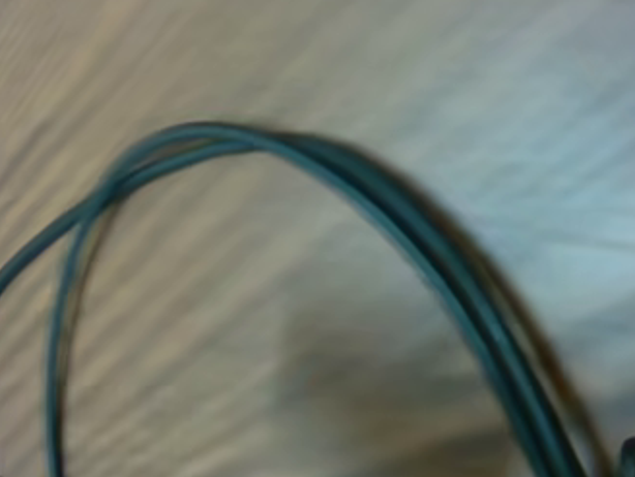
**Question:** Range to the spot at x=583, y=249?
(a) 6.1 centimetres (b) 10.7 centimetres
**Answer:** b

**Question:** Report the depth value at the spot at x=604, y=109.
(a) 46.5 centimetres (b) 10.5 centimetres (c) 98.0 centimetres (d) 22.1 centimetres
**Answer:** b

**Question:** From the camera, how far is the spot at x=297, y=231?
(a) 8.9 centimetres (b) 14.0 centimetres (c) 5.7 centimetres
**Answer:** b

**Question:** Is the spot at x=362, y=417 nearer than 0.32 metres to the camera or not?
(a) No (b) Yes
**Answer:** b

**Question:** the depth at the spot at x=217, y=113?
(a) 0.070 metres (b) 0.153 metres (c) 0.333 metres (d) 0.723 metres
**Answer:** b

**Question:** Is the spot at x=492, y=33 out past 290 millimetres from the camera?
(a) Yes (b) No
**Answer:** b

